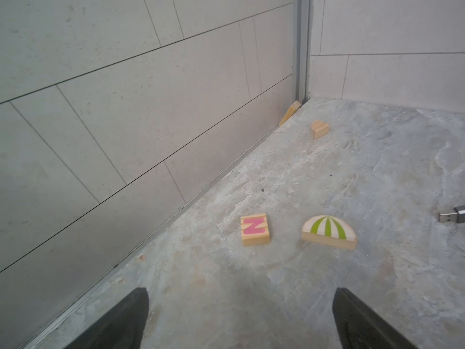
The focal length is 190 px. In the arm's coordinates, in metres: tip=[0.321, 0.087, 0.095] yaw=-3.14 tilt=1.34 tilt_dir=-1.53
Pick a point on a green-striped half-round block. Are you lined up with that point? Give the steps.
Green-striped half-round block: at (328, 233)
Where the gripper would land if lowered vertically: below the picture
Offset right in the picture ≈ 0.080 m
Offset up in the picture ≈ 0.079 m
Picture right, in the arm's axes = (cos(yaw), sin(yaw)) = (cos(-3.14), sin(-3.14)) = (-1.000, -0.002)
Picture up, in the arm's axes = (-sin(yaw), cos(yaw)) = (0.002, -1.000)
Move = offset right × picture right + offset up × picture up = 0.080 × (-1.000, -0.002) + 0.079 × (0.002, -1.000) = (-0.080, -0.079) m
New position = tip + move = (0.321, 0.087) + (-0.080, -0.079) = (0.241, 0.008) m
Length of the move = √((-0.080)² + (-0.079)²) = 0.112 m
Lined up (within 0.02 m)? 0.112 ≥ 0.02, so no
